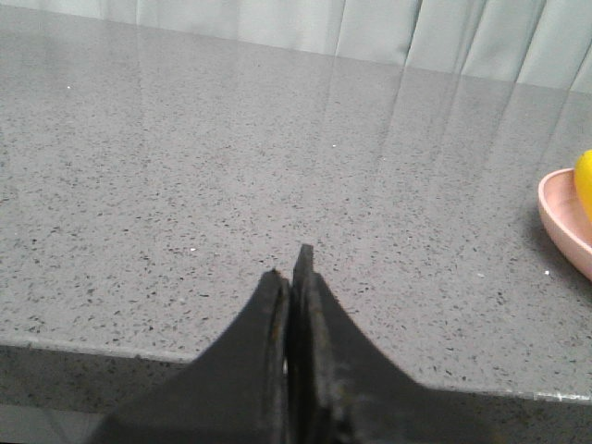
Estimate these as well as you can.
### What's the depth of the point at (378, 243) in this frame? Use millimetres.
Roughly 268 millimetres.

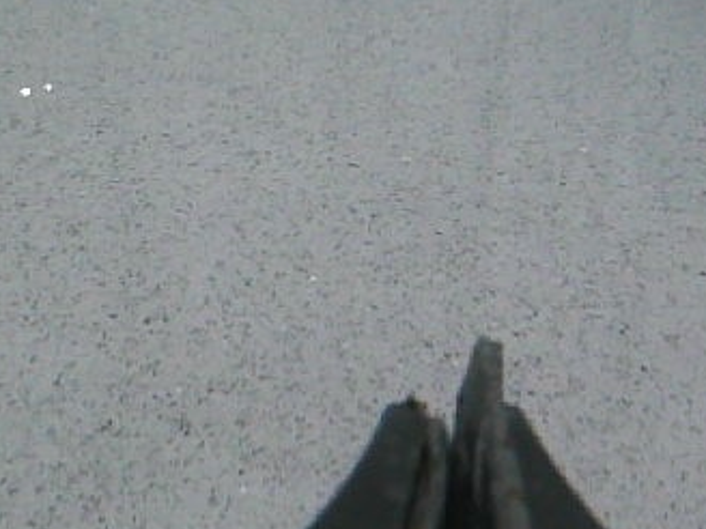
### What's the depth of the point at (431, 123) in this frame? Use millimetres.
Roughly 558 millimetres.

